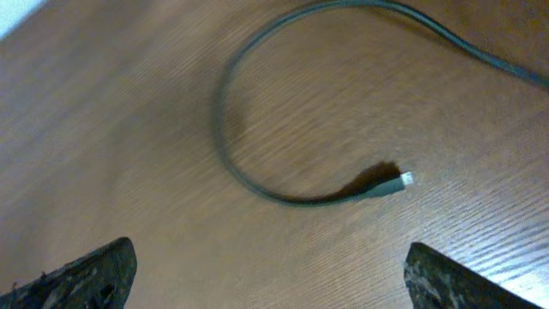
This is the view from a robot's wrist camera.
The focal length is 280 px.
measured distance the surface at column 253, row 89 to the surface at column 376, row 179: 12.8 centimetres
distance camera to the surface at column 253, row 89: 24.5 centimetres
the surface at column 376, row 179 depth: 22.4 centimetres
the surface at column 280, row 235 to the surface at column 342, row 233 dist: 5.2 centimetres
camera depth of the surface at column 370, row 248: 22.3 centimetres
the surface at column 308, row 122 / the surface at column 370, row 248 distance: 11.4 centimetres
the surface at column 509, row 233 range from camera: 20.5 centimetres
